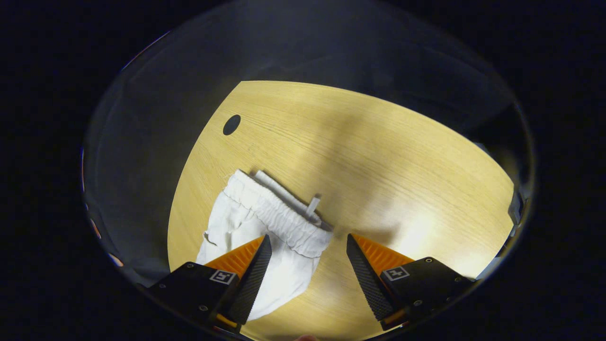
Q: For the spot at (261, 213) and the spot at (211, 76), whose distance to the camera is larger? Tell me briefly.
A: The spot at (211, 76).
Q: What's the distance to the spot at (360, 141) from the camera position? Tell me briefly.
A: It's roughly 177 mm from the lens.
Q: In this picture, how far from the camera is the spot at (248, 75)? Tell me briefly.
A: Looks like 341 mm.
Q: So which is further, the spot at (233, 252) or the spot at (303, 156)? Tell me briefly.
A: The spot at (303, 156) sits farther back.
